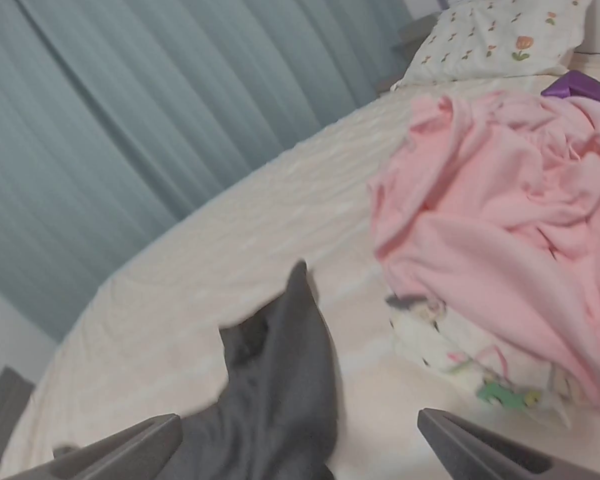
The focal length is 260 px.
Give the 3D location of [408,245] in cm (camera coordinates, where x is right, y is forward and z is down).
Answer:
(7.4, 17.2, 0.2)

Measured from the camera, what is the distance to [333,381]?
0.160 meters

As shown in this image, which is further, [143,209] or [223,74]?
[143,209]

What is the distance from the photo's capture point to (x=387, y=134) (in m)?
0.556

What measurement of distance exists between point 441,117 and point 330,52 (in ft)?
4.344

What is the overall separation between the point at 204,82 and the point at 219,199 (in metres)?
0.641

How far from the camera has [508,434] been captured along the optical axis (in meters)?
0.086

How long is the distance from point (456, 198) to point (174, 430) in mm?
190

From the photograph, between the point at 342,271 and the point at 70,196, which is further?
the point at 70,196

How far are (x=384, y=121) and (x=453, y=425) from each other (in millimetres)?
721

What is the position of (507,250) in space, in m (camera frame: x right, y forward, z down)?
(0.106, 0.112, 0.001)

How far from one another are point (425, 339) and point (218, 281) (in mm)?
328

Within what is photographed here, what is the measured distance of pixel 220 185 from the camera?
134.8 cm

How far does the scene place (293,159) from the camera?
821 millimetres

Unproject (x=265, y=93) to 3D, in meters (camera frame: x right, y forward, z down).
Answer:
(-0.159, 1.194, -0.715)

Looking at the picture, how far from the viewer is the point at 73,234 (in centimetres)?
129.5

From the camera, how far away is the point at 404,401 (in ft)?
0.428

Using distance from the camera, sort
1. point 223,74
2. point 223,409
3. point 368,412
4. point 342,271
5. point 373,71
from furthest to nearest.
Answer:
1. point 373,71
2. point 223,74
3. point 342,271
4. point 223,409
5. point 368,412

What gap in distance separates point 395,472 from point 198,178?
1420mm

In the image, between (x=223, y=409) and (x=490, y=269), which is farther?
(x=223, y=409)

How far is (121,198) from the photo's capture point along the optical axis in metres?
1.272

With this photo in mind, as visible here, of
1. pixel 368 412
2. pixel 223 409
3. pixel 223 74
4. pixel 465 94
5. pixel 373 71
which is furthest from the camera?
pixel 373 71

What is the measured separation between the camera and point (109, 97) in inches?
41.33
